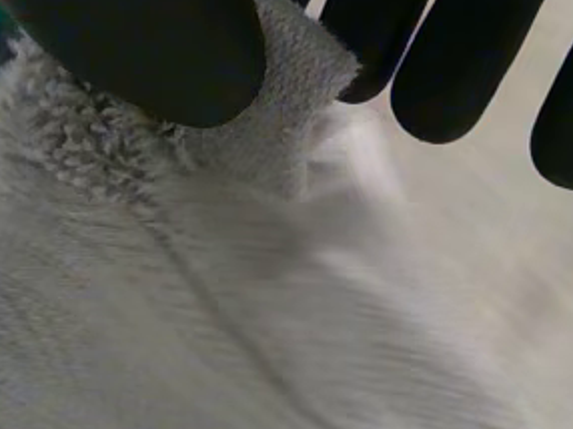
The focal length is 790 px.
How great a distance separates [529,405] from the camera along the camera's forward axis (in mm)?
645

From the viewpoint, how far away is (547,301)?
25.57 inches

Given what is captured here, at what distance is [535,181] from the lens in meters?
0.672

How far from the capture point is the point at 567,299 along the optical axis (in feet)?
2.102

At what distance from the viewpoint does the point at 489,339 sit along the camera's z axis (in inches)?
26.47

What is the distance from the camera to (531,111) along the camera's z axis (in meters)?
0.683

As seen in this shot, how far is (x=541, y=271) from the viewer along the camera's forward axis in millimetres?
656
